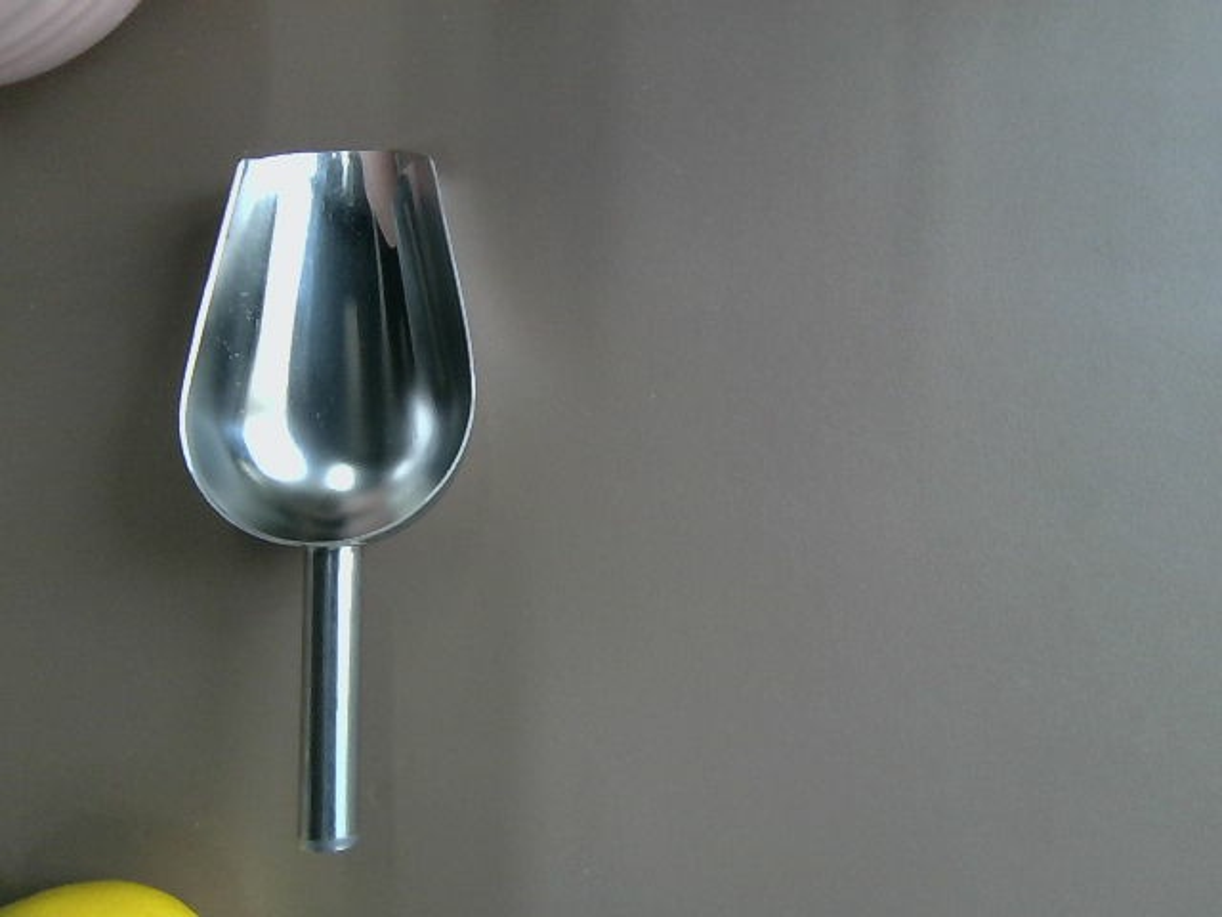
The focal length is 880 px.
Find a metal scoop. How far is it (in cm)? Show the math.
Pixel: (329, 386)
Endpoints: (186, 460), (416, 514)
Apparent span = sqrt((416 - 186)**2 + (514 - 460)**2) = 236 px
Actual span ~ 7.8 cm
Distance from the camera = focal length * actual span / apparent span = 880 * 7.8 / 236 = 29.1 cm
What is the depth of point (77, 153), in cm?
33.2
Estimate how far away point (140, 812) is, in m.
0.332
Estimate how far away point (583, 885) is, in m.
0.329
